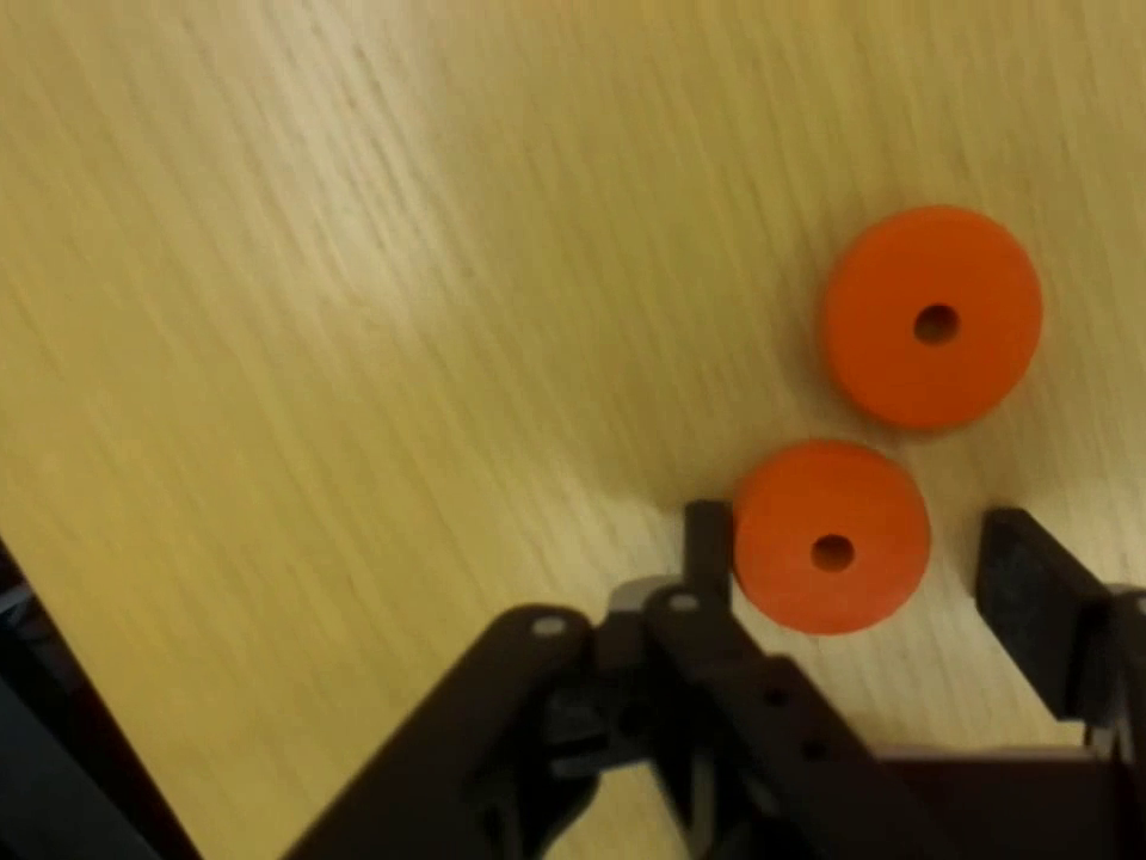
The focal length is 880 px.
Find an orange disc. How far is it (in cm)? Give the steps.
Pixel: (830, 557)
Endpoints: (735, 537), (929, 537)
Span in the image = 929 - 735 = 194 px
Real span ≈ 3.4 cm
Distance = focal length * real span / span in the image = 880 * 3.4 / 194 = 15.4 cm
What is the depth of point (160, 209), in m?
0.149
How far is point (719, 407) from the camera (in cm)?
16.0
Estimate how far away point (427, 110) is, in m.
0.144
